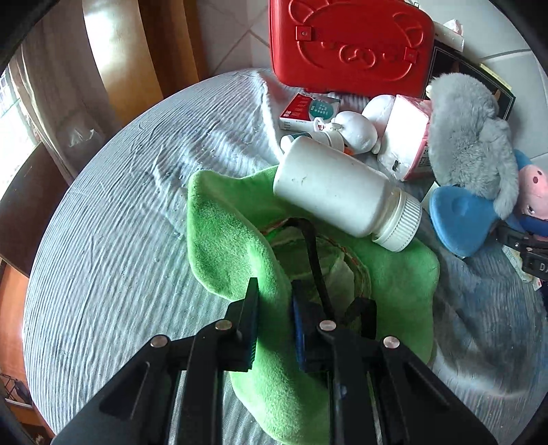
Input: Depth-wise, which is further back, the spot at 340,342 or the spot at 179,232?
Output: the spot at 179,232
Input: Estimate how far from the lens the spot at 425,321 is. No need to be exact.
Output: approximately 4 in
Input: Is it more than 2.5 in from the camera to the spot at 366,309? (yes/no)
Output: yes
Input: I need to know: is the spot at 147,301 nearer the camera than the spot at 242,72 is? (yes/no)
Output: yes
Input: how far away is the spot at 418,117 from the camera in this shot
No need to be exact.
Output: approximately 6 in
Input: Q: distance between the spot at 242,72 and the spot at 425,321? No need to be exact.
Output: approximately 25 in
Input: how far is it the spot at 340,342 to the spot at 366,309
No need to be exact.
Output: approximately 2 in
